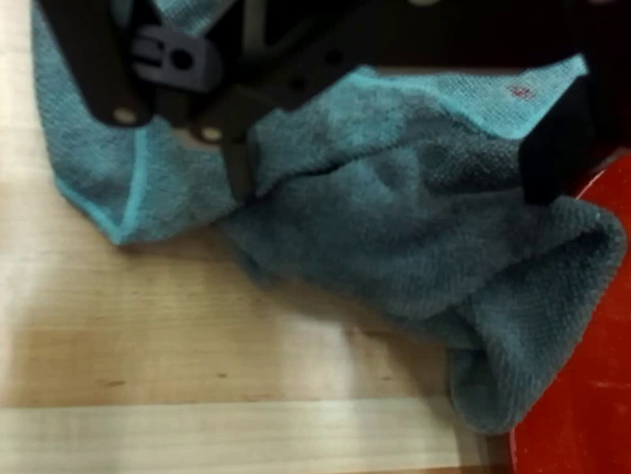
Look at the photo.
> Roughly how far is the surface at (222, 297) from the pale wooden tabletop seen at (124, 349) in the actual scene in cm? No need to be exact. Just the number.
4
> The surface at (93, 389) further away than the surface at (292, 296)?
no
> Checking: how far is the pale wooden tabletop seen at (124, 349) from my camera right now in cm? No need to be exact. Just the number.
16
> What's the 3D distance the surface at (167, 160) to the surface at (292, 296) in cm? No need to be exact. Just the number.
7
> Range to the surface at (126, 307) in cm? No need to be exact. Just the number.
17
> Say the depth of the surface at (116, 421). I need it in cm. No need to be exact. Just the number.
16
> Please compute the straight-line distance between the surface at (93, 389) and the surface at (50, 261). I need it in cm. No need to be exact. Just the number.
5
